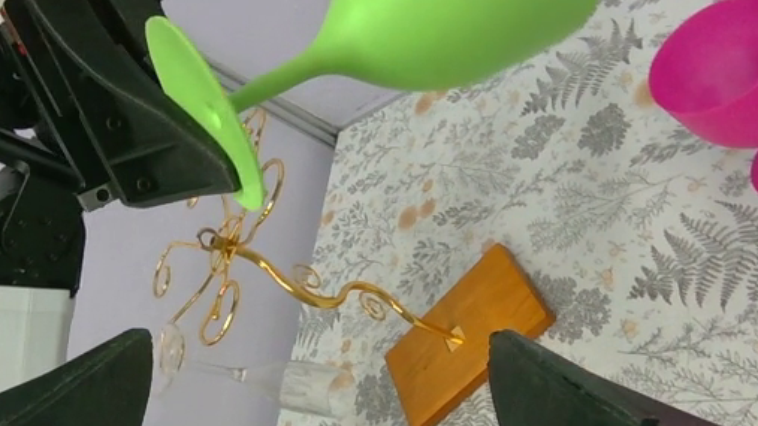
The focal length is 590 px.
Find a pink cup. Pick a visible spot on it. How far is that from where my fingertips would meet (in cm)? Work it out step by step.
Where the fingertips would meet: pixel (319, 345), depth ~ 14.9 cm
Pink cup: pixel (724, 71), depth ~ 42.2 cm
Forward = object depth - fingertip depth = 42.2 - 14.9 = 27.3 cm
Right of the fingertips ~ 29.5 cm
Down from the fingertips ~ -16.6 cm
Distance = sqrt(forward**2 + right**2 + down**2) = sqrt(27.3**2 + 29.5**2 + (-16.6)**2) = 43.5 cm
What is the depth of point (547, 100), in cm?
71.5
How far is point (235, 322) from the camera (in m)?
1.002
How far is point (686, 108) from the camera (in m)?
0.417
